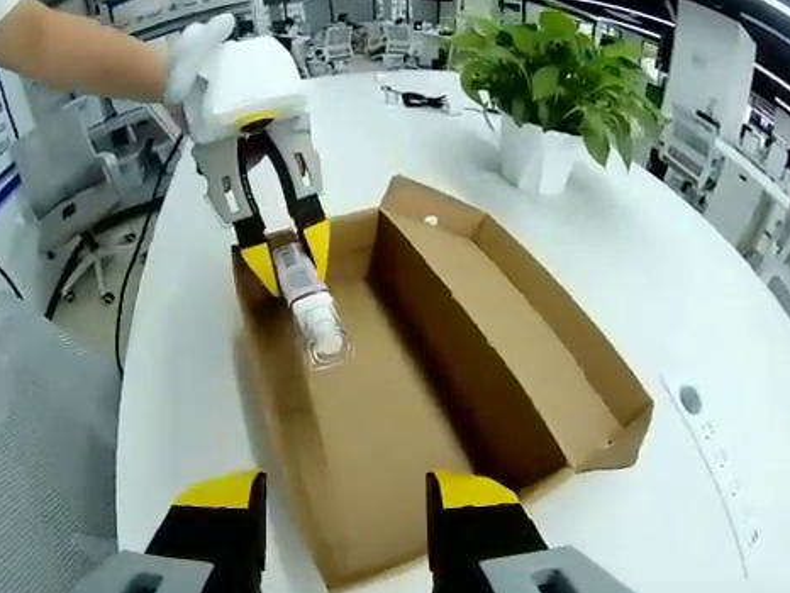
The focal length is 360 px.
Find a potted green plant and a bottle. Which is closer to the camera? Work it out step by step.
Potted green plant: pixel (568, 94), depth ≈ 37.0 cm
Bottle: pixel (328, 344), depth ≈ 20.9 cm
Compare the depths: 20.9 < 37.0
Answer: bottle
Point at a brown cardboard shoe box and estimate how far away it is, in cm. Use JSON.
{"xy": [477, 370], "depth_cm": 25.5}
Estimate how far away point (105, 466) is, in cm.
26.9
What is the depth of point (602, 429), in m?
0.222
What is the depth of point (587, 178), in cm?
59.1
